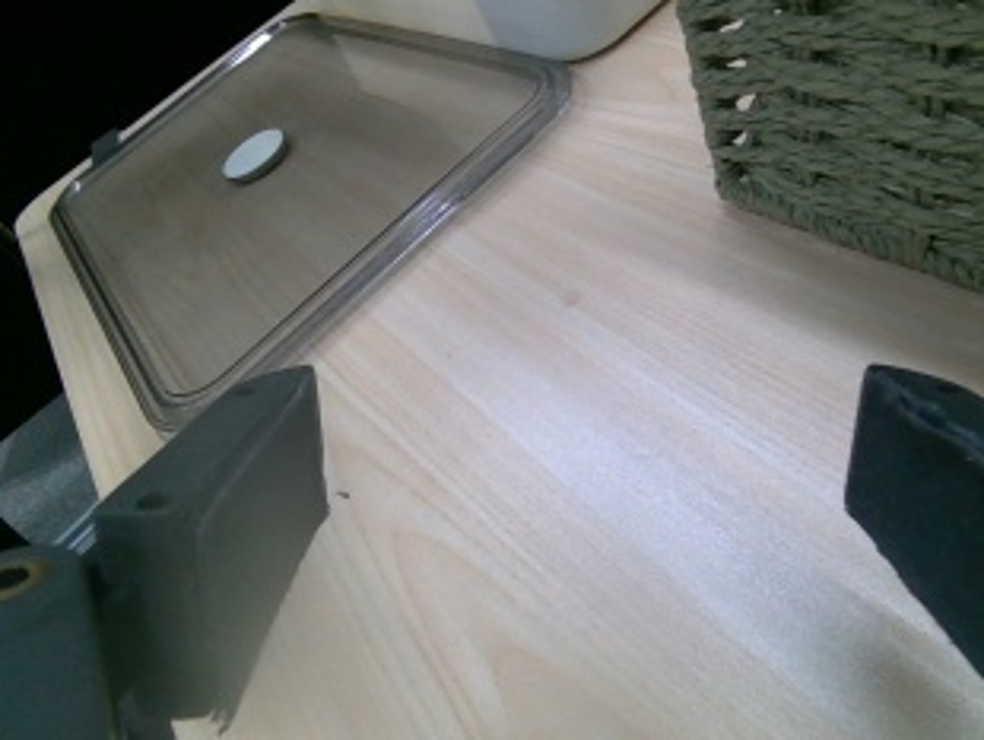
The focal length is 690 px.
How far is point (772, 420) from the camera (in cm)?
15.4
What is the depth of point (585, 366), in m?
0.18
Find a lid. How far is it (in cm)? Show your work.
Position in the image: (280, 185)
Edges: (109, 330), (458, 44)
Span in pixels = √((458 - 109)² + (330 - 44)²) = 451 px
Physical span ≈ 20.3 cm
Distance from the camera = focal length × physical span / span in pixels = 690 × 20.3 / 451 = 31.1 cm
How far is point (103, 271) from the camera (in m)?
0.34
